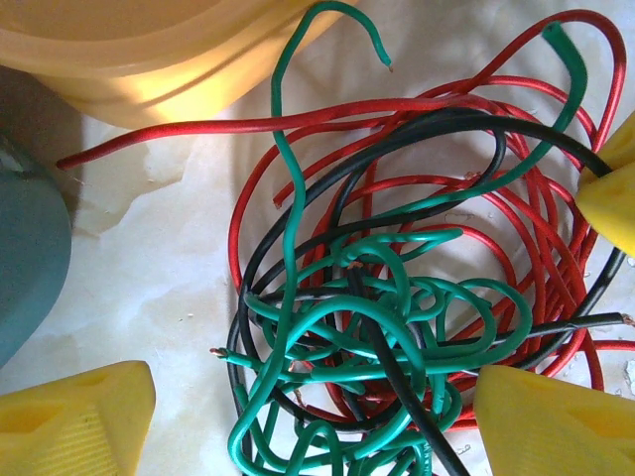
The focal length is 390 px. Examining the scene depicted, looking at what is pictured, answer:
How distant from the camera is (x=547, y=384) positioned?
7.9cm

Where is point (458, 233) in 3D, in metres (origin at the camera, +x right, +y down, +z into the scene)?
(0.050, -0.003, 0.131)

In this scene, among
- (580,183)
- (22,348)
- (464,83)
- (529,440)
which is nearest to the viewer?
(529,440)

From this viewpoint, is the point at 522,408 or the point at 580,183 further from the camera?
the point at 580,183

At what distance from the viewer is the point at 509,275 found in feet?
0.49

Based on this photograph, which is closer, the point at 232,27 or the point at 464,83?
the point at 232,27

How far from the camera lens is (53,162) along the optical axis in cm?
13.4

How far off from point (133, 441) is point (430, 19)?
179 mm

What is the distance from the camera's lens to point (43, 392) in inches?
2.94

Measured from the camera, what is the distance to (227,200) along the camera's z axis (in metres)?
0.14

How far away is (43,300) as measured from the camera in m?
0.11

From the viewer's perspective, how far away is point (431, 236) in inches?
5.11

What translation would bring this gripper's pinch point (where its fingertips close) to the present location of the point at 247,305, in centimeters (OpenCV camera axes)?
(-2.1, -1.3, 3.2)

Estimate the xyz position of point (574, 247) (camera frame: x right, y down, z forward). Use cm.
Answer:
(10.2, 0.2, 14.9)

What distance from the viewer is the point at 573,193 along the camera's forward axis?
0.16 metres

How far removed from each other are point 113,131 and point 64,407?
10.1 cm

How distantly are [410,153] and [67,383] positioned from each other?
0.430 feet

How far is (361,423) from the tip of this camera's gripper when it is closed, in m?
0.04

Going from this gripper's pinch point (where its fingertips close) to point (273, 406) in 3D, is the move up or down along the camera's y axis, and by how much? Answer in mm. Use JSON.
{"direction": "down", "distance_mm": 19}

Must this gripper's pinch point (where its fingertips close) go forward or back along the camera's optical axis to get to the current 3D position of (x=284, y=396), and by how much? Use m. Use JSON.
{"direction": "forward", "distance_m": 0.028}

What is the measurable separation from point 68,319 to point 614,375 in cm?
20.3

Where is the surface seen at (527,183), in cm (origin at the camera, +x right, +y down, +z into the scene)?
(8.6, -2.3, 15.3)

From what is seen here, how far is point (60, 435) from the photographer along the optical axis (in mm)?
62

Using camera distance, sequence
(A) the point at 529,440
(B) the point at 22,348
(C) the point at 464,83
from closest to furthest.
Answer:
1. (A) the point at 529,440
2. (B) the point at 22,348
3. (C) the point at 464,83

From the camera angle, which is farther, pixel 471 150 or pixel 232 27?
pixel 471 150

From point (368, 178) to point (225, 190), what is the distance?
5.3cm

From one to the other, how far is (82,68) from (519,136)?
0.14 metres
